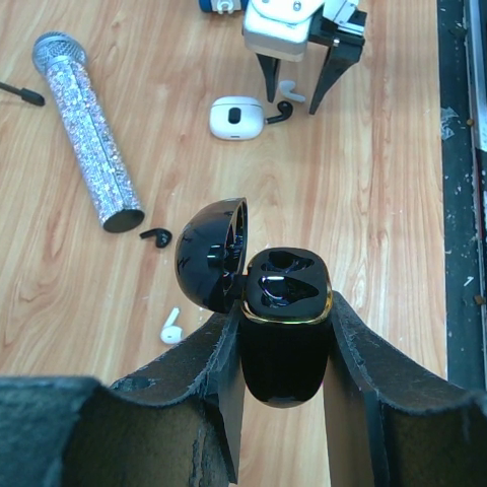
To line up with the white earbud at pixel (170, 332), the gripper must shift left.
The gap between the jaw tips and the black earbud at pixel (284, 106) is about 34.7 cm.
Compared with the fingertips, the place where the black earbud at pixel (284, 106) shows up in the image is higher.
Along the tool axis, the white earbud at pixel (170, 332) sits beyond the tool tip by 9.5 cm.
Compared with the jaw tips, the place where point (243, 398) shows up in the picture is lower.
